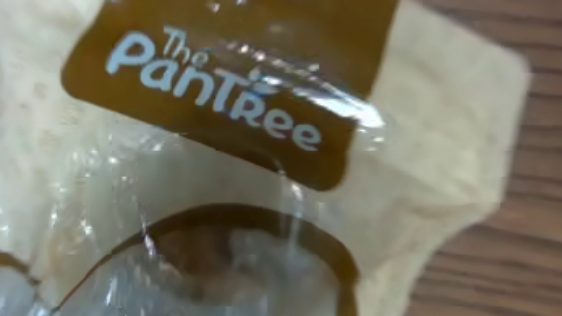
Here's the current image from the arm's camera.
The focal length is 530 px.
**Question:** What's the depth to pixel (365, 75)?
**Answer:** 0.14 metres

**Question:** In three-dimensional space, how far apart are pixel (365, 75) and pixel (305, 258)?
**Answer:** 0.05 metres

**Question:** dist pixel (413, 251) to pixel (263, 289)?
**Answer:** 0.04 metres

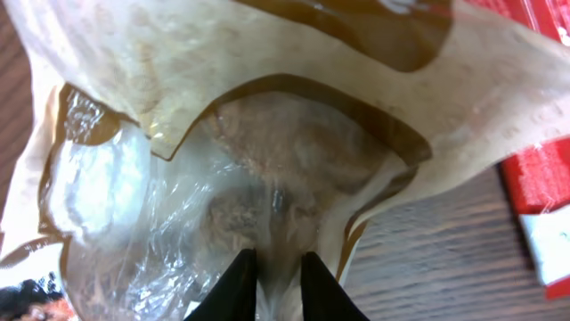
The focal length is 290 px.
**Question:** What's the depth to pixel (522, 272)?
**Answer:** 0.10 metres

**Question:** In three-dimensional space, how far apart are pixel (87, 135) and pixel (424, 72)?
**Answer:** 0.13 metres

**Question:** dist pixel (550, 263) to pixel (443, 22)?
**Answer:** 0.09 metres

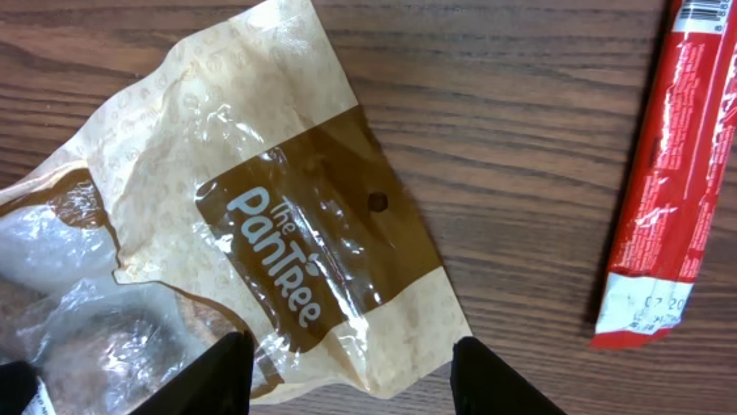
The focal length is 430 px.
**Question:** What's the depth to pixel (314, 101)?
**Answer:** 0.15 metres

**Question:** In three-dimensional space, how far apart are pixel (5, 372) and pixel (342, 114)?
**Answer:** 0.16 metres

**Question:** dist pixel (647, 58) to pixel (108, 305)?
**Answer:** 0.22 metres

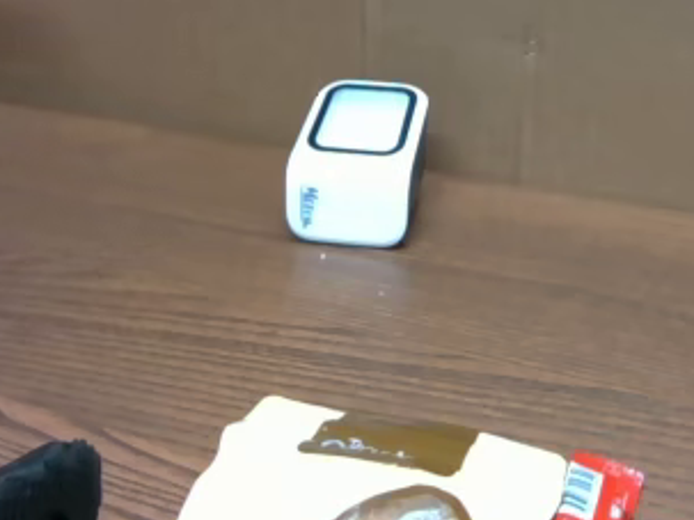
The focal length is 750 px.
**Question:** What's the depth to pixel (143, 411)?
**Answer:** 0.40 metres

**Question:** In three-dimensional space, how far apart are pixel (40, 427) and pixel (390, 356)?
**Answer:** 0.18 metres

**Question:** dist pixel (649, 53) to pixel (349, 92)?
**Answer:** 0.23 metres

